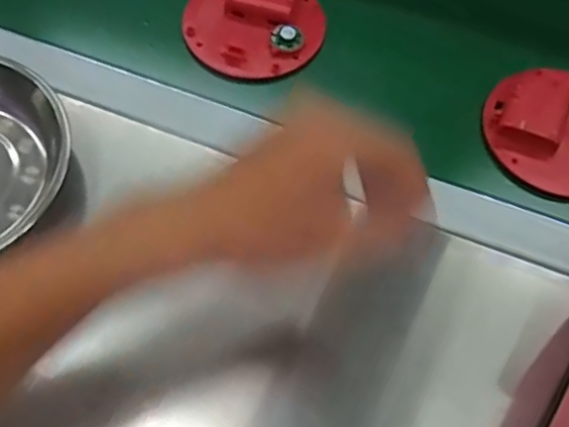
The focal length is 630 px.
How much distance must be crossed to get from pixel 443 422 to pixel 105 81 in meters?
0.687

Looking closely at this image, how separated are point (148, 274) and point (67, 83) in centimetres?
70.7

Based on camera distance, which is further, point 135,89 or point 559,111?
point 135,89

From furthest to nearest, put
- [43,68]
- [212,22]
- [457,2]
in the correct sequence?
1. [43,68]
2. [457,2]
3. [212,22]

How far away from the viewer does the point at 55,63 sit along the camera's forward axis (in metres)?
0.902

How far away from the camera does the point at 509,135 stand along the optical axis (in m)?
0.504

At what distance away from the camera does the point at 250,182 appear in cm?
30.2

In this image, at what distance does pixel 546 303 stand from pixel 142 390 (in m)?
0.356

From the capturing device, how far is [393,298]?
0.600 metres

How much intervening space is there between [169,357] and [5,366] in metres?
0.184

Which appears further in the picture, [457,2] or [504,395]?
[457,2]

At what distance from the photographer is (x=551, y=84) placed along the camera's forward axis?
0.524 meters

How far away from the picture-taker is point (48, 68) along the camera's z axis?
89.3 cm

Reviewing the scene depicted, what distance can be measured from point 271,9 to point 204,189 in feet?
0.968

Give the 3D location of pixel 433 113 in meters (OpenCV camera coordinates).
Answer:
(0.164, -0.111, 0.714)

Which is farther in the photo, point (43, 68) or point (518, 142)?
point (43, 68)

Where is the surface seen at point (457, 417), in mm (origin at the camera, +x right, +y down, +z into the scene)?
(160, 189, 592)

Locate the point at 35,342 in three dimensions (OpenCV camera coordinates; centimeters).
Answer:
(-12.5, 6.5, 31.1)

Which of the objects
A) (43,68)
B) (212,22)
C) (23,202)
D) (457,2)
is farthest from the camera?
(43,68)

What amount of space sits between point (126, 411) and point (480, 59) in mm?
495

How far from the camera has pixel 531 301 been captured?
577 mm

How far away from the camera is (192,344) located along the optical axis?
1.600 feet

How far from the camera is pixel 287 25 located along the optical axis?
544mm
